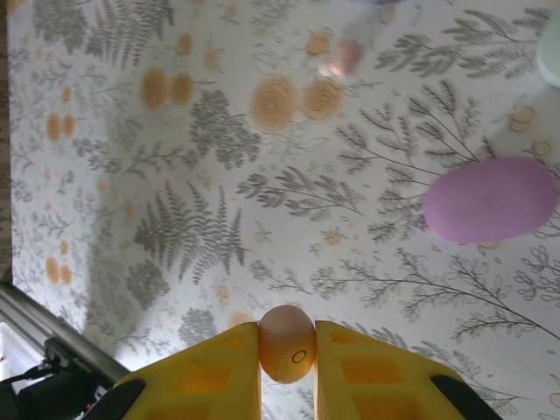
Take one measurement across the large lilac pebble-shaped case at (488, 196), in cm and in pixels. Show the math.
True span ≈ 4.1 cm
Opposite edges: (480, 162), (499, 239)
Apparent span = √((499 − 480)² + (239 − 162)²) = 79 px
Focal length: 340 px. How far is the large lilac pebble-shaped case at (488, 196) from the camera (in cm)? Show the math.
Distance = focal length × true span ÷ apparent span = 340 × 4.1 ÷ 79 = 17.6 cm
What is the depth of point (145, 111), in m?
0.347
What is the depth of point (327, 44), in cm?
23.4
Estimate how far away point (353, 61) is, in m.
0.224
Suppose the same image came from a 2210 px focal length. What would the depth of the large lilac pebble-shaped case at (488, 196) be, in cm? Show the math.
Distance = focal length × true span ÷ apparent span = 2210 × 4.1 ÷ 79 = 114.7 cm
